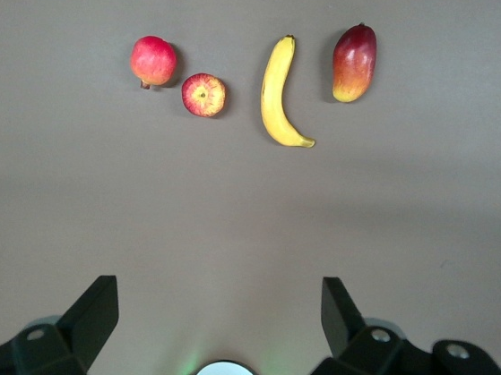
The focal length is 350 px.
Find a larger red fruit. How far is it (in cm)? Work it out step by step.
Pixel: (153, 57)
Opposite edges: (141, 38), (164, 83)
Size in the image = √((164 − 141)² + (83 − 38)²) = 51 px
Real size ≈ 8.0 cm
Distance = focal length × real size / size in the image = 350 × 8.0 / 51 = 54.9 cm
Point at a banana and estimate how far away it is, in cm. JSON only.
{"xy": [279, 128], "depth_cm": 59.3}
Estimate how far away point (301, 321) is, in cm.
68.8
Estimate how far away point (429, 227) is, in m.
0.630
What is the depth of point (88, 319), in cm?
12.1
